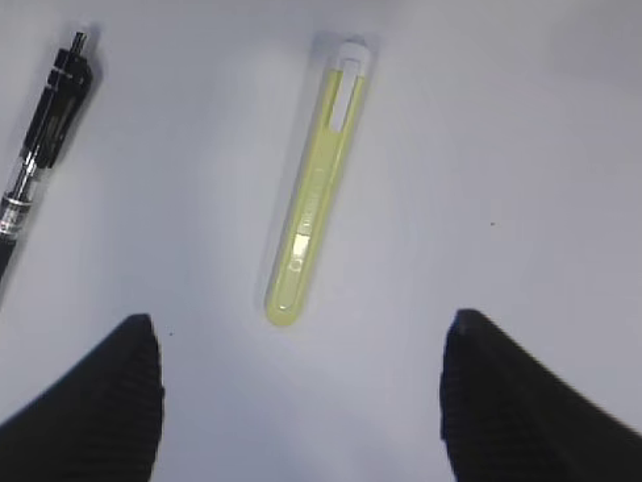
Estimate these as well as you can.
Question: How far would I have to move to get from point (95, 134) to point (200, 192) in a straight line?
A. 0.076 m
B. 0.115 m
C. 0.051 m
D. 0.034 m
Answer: C

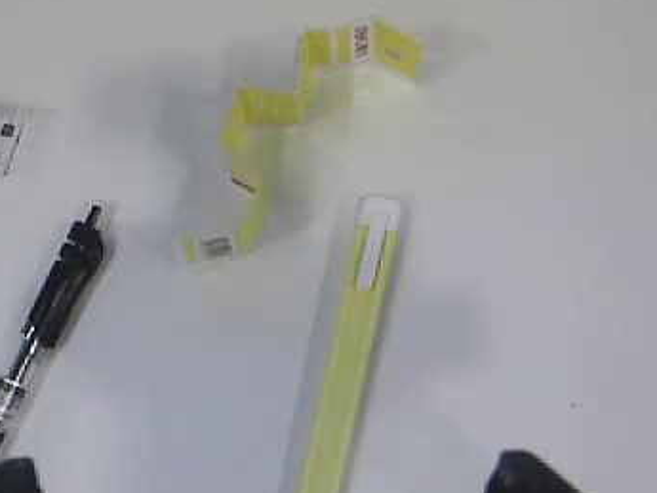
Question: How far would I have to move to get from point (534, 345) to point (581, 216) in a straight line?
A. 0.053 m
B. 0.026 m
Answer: A

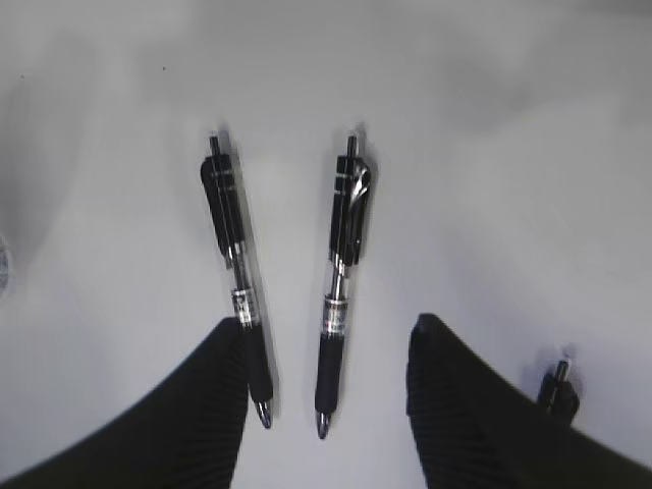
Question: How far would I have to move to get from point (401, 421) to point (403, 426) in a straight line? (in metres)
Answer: 0.003 m

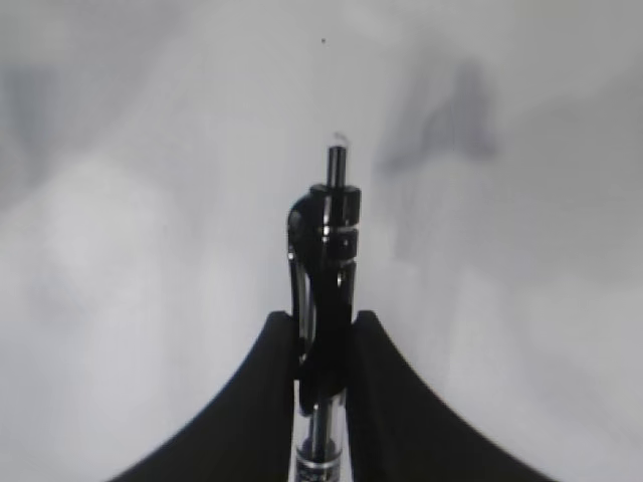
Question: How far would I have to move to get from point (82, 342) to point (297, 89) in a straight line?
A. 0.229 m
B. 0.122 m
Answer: B

